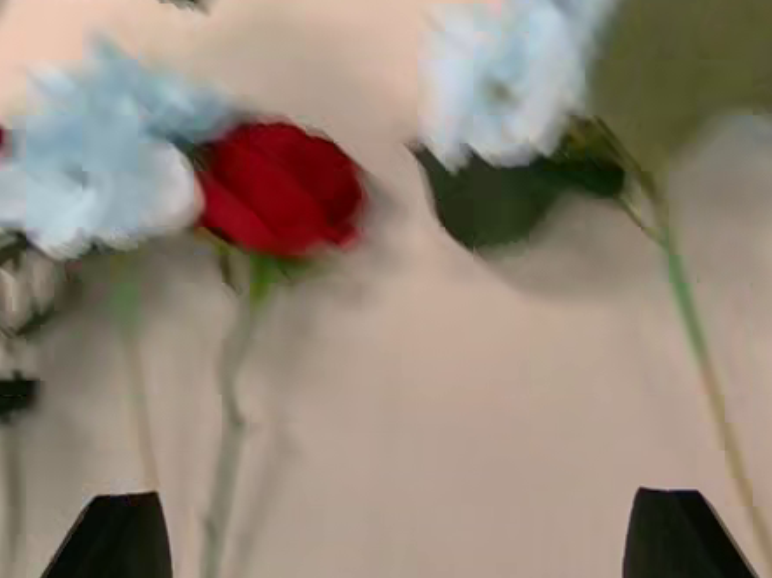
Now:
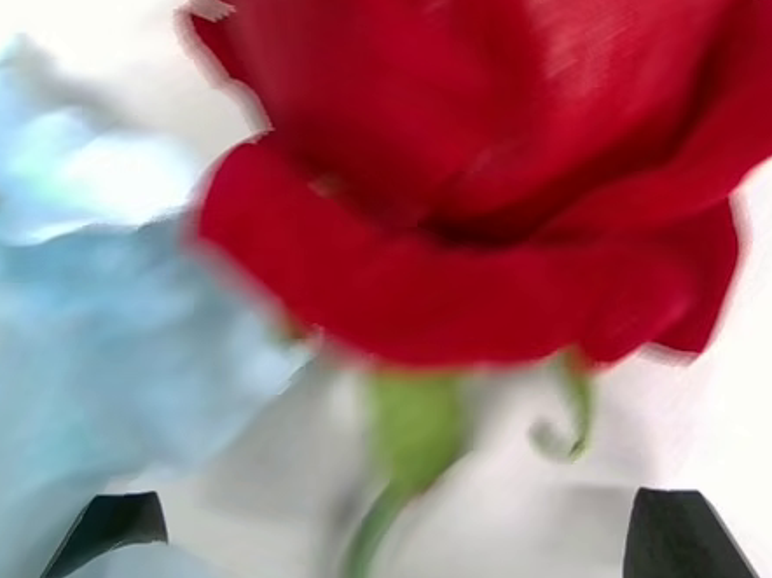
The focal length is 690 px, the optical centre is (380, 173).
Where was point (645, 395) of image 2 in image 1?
out of view
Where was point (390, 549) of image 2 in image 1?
out of view
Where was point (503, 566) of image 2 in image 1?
out of view
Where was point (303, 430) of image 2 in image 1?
out of view
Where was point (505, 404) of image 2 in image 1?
out of view
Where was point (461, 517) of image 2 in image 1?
out of view
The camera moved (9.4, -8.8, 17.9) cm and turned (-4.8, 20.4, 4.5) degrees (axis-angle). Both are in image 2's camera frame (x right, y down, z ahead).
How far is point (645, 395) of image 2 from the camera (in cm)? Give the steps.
Match in image 1: out of view, so can't triangulate
Depth ≈ 10.7 cm
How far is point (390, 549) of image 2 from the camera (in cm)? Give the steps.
Match in image 1: out of view, so can't triangulate
Depth ≈ 11.1 cm
